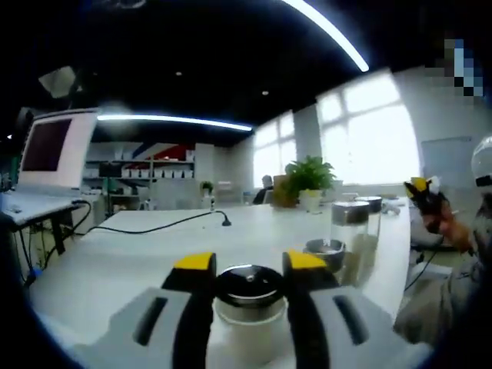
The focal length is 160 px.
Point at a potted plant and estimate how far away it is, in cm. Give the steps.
Location: (311, 176)
Endpoints: (286, 165), (323, 190)
Apparent size = sqrt((323 - 286)^2 + (190 - 165)^2) = 45 px
Physical size ≈ 31.9 cm
Distance = focal length * physical size / apparent size = 160 * 31.9 / 45 = 113.4 cm
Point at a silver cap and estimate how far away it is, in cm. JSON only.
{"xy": [350, 213], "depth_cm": 16.8}
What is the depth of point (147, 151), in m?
4.52
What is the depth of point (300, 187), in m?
1.08
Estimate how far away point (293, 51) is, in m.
1.88
